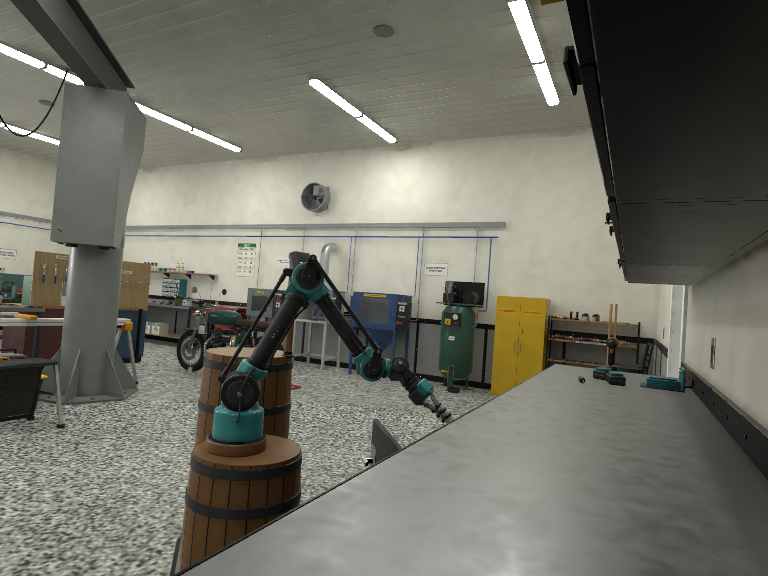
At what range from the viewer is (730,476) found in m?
1.066

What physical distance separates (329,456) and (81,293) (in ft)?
11.035

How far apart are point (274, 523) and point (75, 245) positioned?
5.512 m

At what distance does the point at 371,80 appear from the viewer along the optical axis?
20.743 ft

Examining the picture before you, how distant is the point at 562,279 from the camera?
741.1cm

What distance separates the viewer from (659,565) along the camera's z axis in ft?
2.141

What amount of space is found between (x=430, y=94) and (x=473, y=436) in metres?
6.168

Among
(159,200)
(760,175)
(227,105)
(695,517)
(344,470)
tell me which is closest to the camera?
(760,175)

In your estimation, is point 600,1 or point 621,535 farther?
point 621,535

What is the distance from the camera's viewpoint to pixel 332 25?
16.786ft

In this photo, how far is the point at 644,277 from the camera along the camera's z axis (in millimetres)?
2573

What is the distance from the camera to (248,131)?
28.494 feet

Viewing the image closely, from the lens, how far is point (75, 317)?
523.5 cm

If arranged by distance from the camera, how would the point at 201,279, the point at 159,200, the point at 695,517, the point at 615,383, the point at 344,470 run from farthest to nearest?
the point at 159,200, the point at 201,279, the point at 344,470, the point at 615,383, the point at 695,517

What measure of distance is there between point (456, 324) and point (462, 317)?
15.4 cm

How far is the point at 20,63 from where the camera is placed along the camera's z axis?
6.585 m

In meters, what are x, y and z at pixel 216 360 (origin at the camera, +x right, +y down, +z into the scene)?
(-0.664, 0.287, 1.931)

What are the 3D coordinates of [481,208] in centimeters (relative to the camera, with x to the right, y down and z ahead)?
(161.1, -131.3, 805.4)

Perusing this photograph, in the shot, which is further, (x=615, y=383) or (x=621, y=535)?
(x=615, y=383)

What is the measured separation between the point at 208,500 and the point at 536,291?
676.0 centimetres

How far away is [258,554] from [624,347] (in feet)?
24.025

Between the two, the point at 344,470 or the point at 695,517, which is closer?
the point at 695,517

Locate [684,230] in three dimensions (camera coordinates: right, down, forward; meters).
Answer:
(0.741, -0.142, 1.203)
